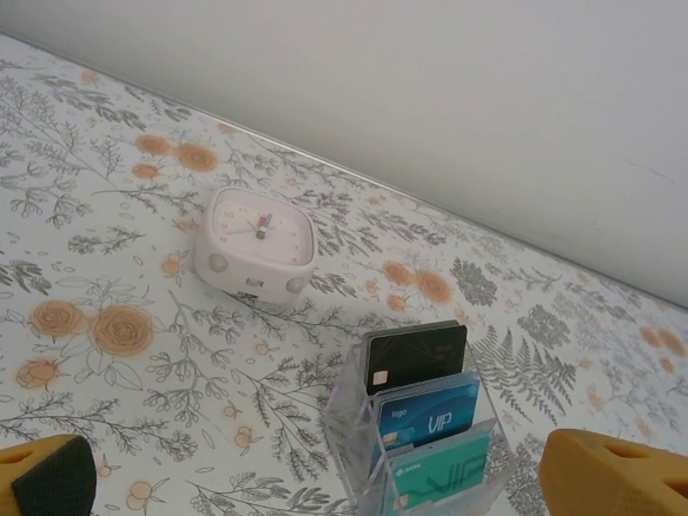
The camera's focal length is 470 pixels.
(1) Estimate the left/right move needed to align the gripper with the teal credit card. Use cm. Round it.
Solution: Right: 8 cm
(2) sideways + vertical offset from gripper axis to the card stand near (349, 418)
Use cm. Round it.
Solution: Right: 2 cm, down: 13 cm
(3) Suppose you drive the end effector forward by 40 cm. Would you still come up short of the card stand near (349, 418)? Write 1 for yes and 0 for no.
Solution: 0
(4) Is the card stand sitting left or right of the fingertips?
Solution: Right
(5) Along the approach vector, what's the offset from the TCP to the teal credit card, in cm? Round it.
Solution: 14 cm
